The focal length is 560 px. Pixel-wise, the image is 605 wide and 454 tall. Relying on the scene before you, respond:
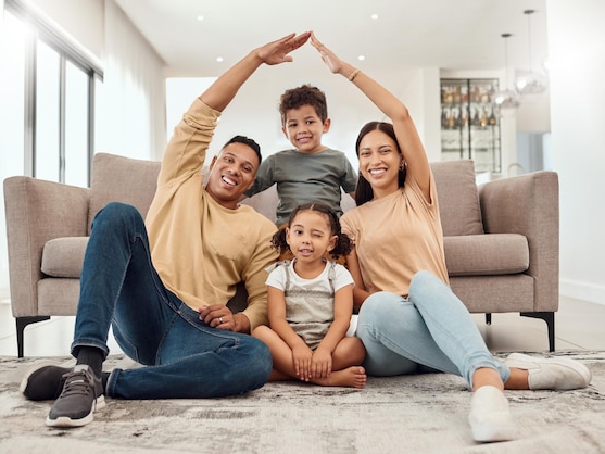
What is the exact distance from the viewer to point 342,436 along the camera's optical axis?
1043 millimetres

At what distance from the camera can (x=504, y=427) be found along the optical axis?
3.17ft

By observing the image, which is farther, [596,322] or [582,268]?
[582,268]

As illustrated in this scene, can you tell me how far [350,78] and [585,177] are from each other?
262cm

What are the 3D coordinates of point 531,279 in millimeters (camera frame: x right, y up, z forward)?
(834, -192, 2049)

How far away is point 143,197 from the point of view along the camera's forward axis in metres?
2.43

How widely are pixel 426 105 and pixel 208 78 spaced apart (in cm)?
304

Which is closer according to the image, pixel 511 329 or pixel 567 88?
pixel 511 329

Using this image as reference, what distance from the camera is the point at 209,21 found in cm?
566

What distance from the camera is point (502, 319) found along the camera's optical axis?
9.50 ft

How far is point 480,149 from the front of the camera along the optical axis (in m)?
7.63

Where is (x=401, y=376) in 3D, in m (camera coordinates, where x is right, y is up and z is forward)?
(0.28, -0.42, 1.59)

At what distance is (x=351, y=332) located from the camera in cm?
153

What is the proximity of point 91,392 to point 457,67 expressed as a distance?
279 inches

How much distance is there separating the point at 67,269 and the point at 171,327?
0.83 meters

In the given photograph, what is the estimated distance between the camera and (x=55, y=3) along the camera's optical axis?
4.69m

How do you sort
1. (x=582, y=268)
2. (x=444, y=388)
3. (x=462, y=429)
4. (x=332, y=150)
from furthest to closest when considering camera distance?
1. (x=582, y=268)
2. (x=332, y=150)
3. (x=444, y=388)
4. (x=462, y=429)

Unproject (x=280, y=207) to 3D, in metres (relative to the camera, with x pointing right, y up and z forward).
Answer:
(-0.08, 0.07, 1.99)

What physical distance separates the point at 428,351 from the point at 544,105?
8.83m

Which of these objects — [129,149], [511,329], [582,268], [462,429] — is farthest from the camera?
[129,149]

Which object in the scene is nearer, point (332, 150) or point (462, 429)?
point (462, 429)

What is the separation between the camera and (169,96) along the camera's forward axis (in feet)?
27.0

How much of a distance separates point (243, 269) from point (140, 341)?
37cm
